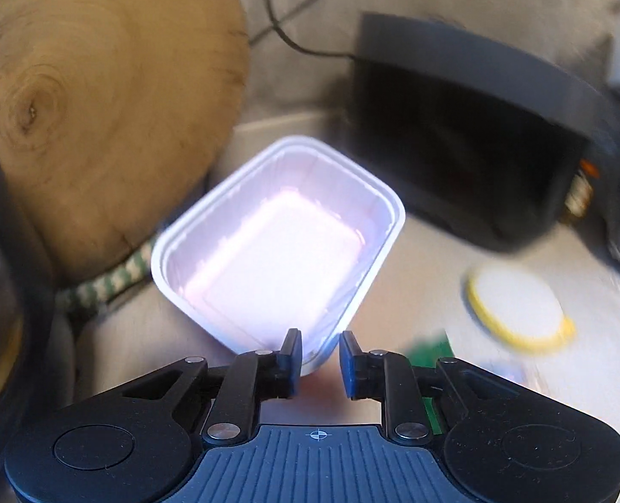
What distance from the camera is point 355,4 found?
0.427 metres

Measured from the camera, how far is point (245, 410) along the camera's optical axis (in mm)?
67

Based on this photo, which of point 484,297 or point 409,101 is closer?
point 484,297

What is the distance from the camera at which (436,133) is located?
0.302 meters

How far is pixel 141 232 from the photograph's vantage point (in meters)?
0.250

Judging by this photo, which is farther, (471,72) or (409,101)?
(409,101)

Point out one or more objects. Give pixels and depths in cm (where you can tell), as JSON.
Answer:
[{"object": "round wooden board", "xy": [102, 107], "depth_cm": 19.9}, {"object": "empty plastic tub", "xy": [280, 244]}]

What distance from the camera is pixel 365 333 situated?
0.243 meters

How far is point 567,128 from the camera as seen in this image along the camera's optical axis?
8.98 inches

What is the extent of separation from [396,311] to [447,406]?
0.194m

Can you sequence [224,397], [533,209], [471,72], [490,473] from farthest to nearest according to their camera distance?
[533,209] → [471,72] → [224,397] → [490,473]

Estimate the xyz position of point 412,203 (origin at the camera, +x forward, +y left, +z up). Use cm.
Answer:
(36.7, -12.3, 5.9)

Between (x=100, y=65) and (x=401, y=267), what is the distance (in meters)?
0.335

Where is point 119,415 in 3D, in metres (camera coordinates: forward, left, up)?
(0.058, 0.046, -0.039)

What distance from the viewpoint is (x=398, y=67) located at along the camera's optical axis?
0.295 metres

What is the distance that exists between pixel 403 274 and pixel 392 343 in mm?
85

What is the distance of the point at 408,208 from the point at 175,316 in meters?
0.299

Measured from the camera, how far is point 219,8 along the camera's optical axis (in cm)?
21.8
